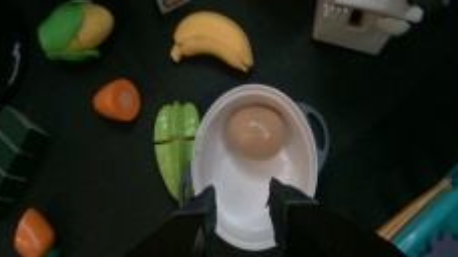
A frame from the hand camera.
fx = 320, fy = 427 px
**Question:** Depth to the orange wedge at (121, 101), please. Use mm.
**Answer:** 342 millimetres

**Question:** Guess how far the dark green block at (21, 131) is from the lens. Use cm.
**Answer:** 33.6 centimetres

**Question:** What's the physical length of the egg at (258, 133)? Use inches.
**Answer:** 2.3 inches

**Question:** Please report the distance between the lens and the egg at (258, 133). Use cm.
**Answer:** 31.3 centimetres

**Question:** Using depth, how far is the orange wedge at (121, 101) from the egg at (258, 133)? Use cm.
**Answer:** 15.1 centimetres

